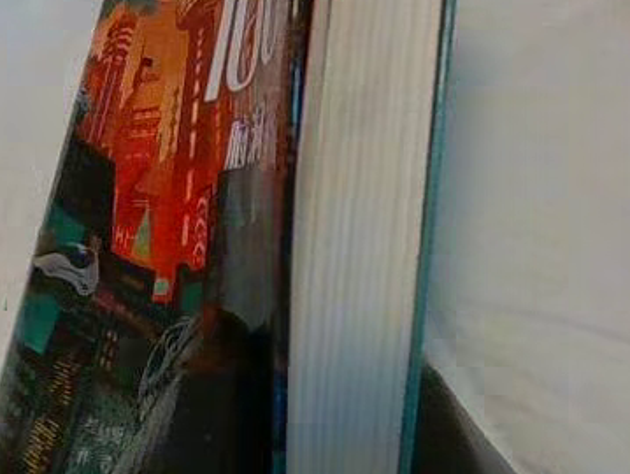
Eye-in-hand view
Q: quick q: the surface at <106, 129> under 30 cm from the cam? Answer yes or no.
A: Yes
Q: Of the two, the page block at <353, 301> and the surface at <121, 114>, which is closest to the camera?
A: The page block at <353, 301>
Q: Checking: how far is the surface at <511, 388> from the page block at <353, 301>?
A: 12.3 cm
